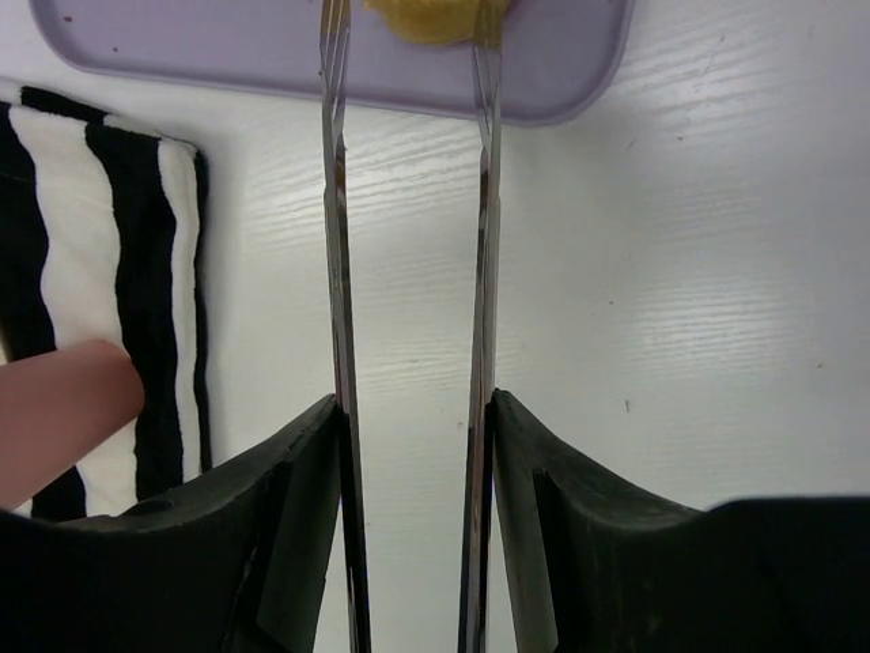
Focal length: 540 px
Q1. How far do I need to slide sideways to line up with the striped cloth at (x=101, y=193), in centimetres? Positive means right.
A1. -19.6

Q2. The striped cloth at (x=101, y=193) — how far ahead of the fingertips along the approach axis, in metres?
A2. 0.188

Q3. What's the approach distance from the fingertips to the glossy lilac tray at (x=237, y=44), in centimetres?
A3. 20.1

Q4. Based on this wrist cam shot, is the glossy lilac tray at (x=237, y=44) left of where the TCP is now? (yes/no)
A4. Yes.

